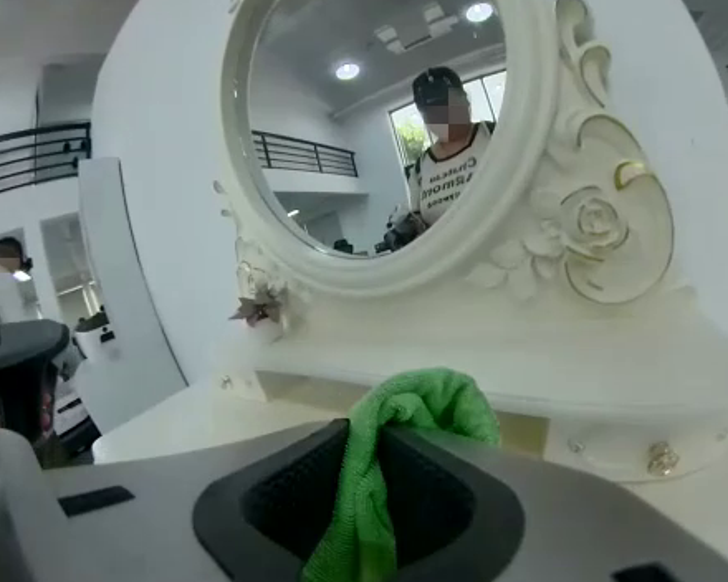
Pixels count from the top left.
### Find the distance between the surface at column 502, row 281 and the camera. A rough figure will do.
Around 243 mm.

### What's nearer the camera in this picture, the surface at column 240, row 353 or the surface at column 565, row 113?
The surface at column 565, row 113.

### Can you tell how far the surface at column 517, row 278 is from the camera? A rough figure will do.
Around 233 mm.

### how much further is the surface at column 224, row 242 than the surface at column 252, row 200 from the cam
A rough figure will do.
Around 101 mm.

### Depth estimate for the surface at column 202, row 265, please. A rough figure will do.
Around 605 mm.

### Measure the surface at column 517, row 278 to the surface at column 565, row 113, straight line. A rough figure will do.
Around 166 mm.

